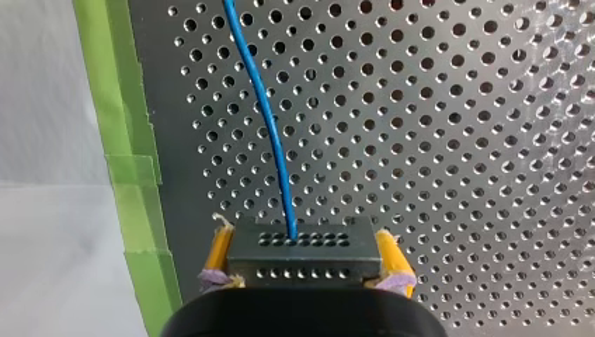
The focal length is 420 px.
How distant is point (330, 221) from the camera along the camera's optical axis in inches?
13.70

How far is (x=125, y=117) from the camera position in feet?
1.07

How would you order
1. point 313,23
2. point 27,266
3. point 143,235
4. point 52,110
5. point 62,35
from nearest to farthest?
point 313,23 → point 62,35 → point 52,110 → point 143,235 → point 27,266

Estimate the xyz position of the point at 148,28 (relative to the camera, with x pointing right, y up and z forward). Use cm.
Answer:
(-10.6, 10.6, 29.7)

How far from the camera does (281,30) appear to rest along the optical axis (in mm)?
289

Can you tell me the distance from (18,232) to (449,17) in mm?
403

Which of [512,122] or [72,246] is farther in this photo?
[72,246]

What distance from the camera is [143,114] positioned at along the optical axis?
323 mm

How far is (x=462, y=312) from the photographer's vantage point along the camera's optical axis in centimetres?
37.2

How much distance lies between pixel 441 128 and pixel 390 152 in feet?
0.13

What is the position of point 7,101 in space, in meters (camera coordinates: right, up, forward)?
(-0.233, 0.063, 0.338)

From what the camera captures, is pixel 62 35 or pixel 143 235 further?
pixel 143 235

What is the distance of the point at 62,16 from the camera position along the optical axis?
30.1 cm

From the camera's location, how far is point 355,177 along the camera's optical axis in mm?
329

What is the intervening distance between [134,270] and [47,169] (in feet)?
0.37

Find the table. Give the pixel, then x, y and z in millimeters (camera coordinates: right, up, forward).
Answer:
(455, 141), at (116, 29, 315)

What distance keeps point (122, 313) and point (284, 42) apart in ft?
0.99

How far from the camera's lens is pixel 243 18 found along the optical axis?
0.29 meters
